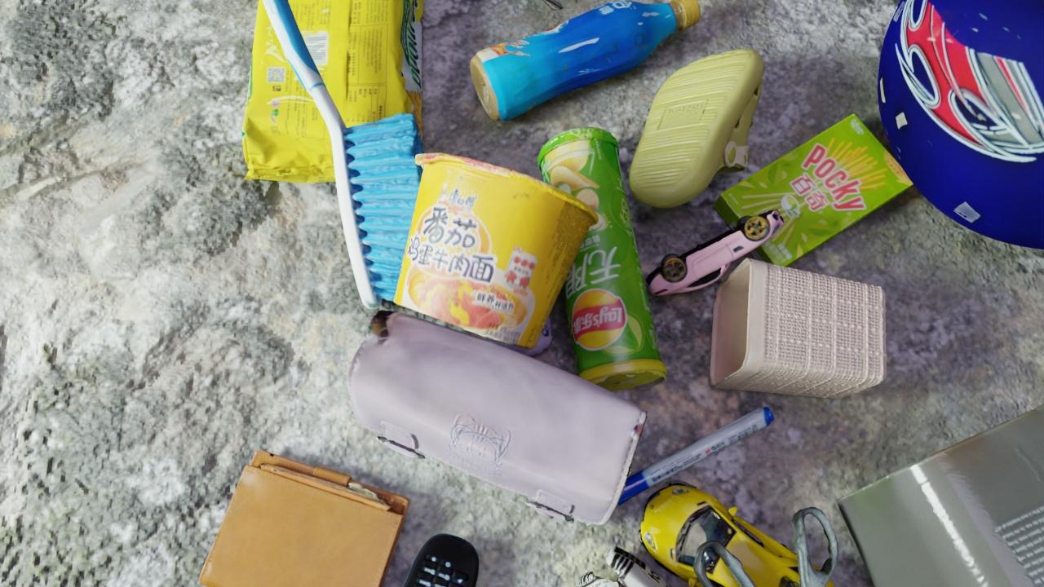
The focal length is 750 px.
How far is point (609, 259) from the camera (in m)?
0.584
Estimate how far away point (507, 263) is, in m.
0.494
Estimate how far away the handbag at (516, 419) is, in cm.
54.1
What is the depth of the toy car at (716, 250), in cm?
61.8
